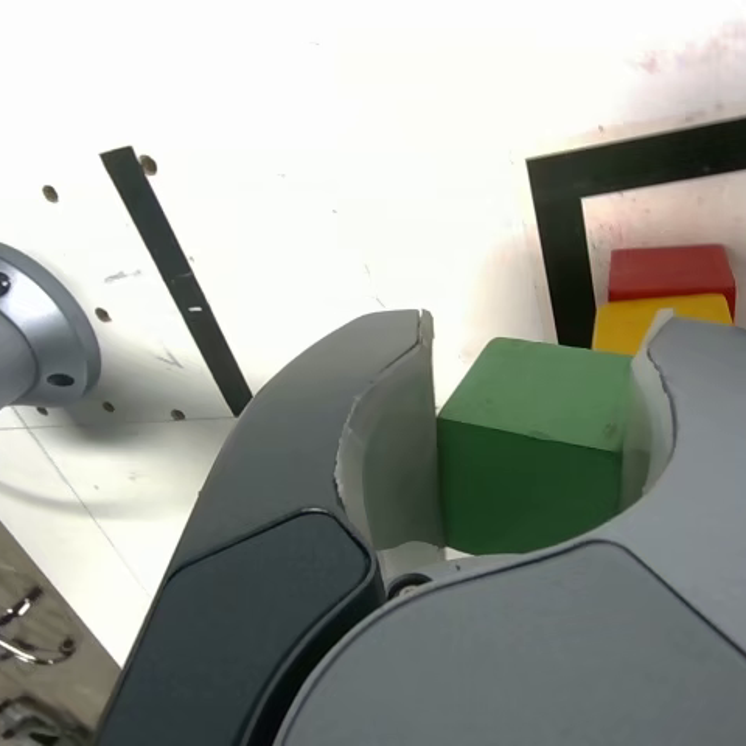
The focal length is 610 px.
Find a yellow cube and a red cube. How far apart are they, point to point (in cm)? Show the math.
Yellow cube: at (620, 322), depth: about 19.5 cm
Red cube: at (665, 271), depth: about 21.3 cm
Offset in the image plane: about 2.9 cm
Depth offset = 21.3 - 19.5 = 1.8 cm
Total distance = sqrt(offset in the image plane^2 + depth offset^2) = sqrt(2.9^2 + 1.8^2) = 3.4 cm
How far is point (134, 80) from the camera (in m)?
0.252
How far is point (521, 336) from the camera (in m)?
0.269
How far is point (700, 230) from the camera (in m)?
0.224
